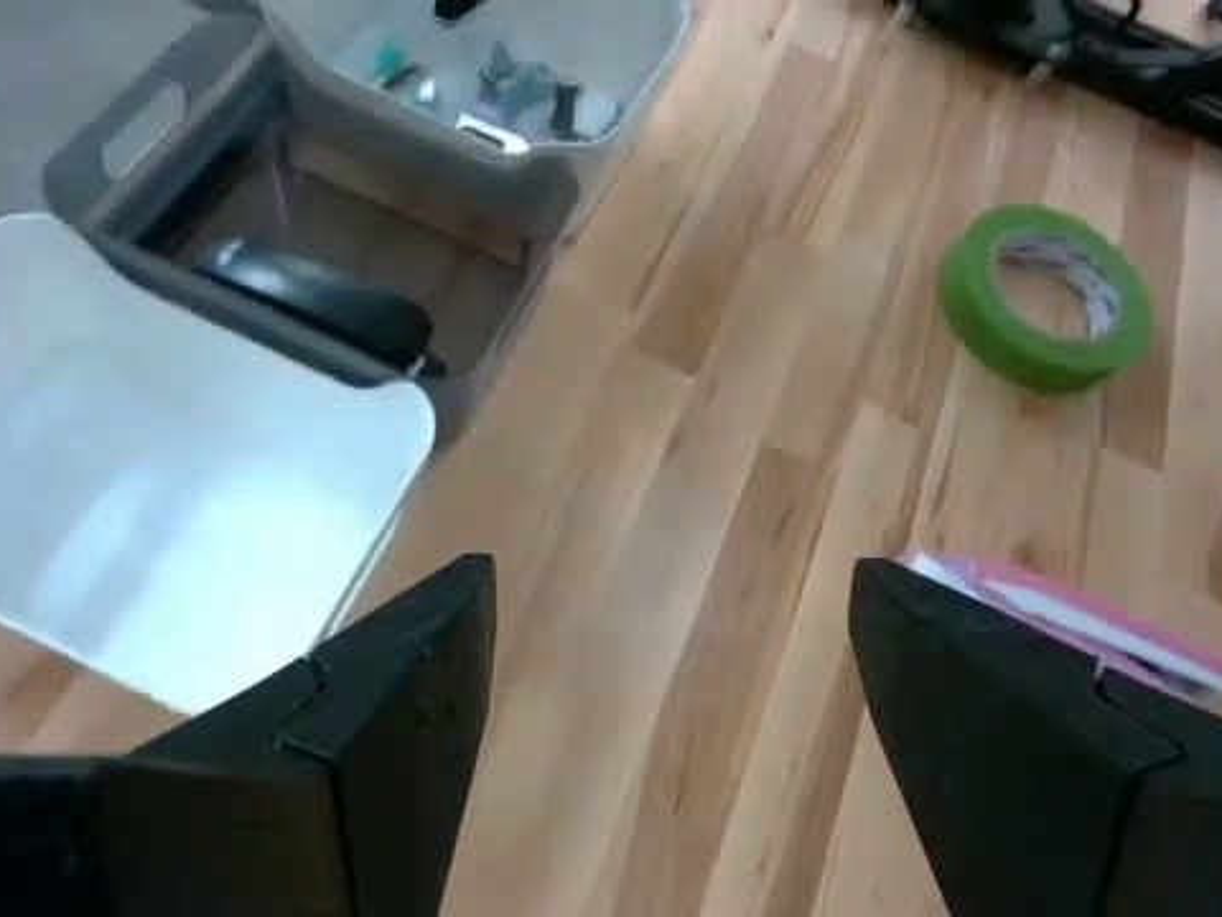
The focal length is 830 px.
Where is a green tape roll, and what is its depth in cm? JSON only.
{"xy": [1024, 233], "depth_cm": 50.2}
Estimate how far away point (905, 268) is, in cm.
50.3
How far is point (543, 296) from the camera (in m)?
0.448
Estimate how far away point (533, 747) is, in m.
0.350
